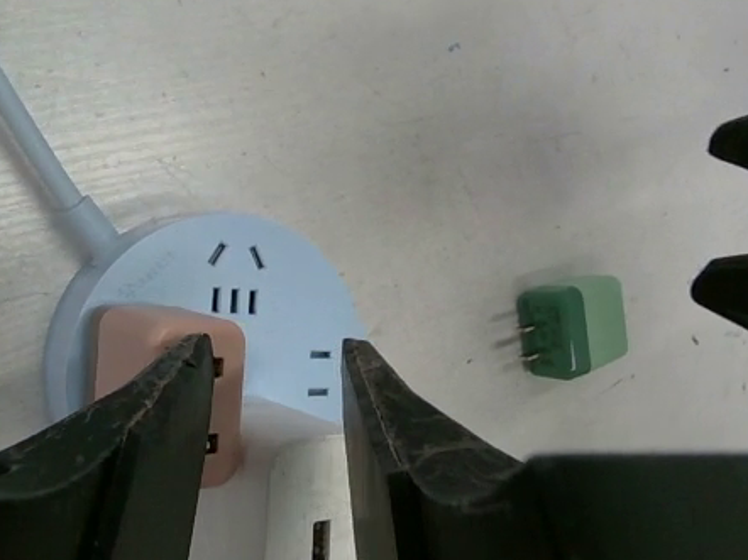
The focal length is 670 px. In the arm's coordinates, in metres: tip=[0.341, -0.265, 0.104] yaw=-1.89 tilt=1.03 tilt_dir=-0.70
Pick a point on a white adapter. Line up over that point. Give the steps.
White adapter: at (273, 525)
Spot straight below the gripper: (246, 350)
Gap right in the picture ≈ 0.002 m
Gap up in the picture ≈ -0.039 m
Picture right, in the arm's axes = (cos(yaw), sin(yaw)) = (cos(-1.89), sin(-1.89)) = (-0.314, -0.949)
Picture up, in the arm's axes = (-sin(yaw), cos(yaw)) = (0.949, -0.314)
Move = gap right * picture right + gap up * picture up = 0.002 * (-0.314, -0.949) + (-0.039) * (0.949, -0.314) = (-0.038, 0.010) m
New position = tip + move = (0.341, -0.265) + (-0.038, 0.010) = (0.303, -0.255) m
Length of the move = sqrt((-0.038)^2 + 0.010^2) = 0.039 m
Already lined up (within 0.02 m)? 0.039 >= 0.02, so no
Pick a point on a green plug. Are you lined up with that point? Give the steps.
Green plug: at (571, 318)
Spot straight below the gripper: (246, 350)
Gap right in the picture ≈ 0.183 m
Gap up in the picture ≈ 0.005 m
Picture right, in the arm's axes = (cos(yaw), sin(yaw)) = (cos(-1.89), sin(-1.89)) = (-0.314, -0.949)
Picture up, in the arm's axes = (-sin(yaw), cos(yaw)) = (0.949, -0.314)
Move = gap right * picture right + gap up * picture up = 0.183 * (-0.314, -0.949) + 0.005 * (0.949, -0.314) = (-0.053, -0.175) m
New position = tip + move = (0.341, -0.265) + (-0.053, -0.175) = (0.288, -0.440) m
Length of the move = sqrt((-0.053)^2 + (-0.175)^2) = 0.183 m
Lined up (within 0.02 m)? 0.183 >= 0.02, so no
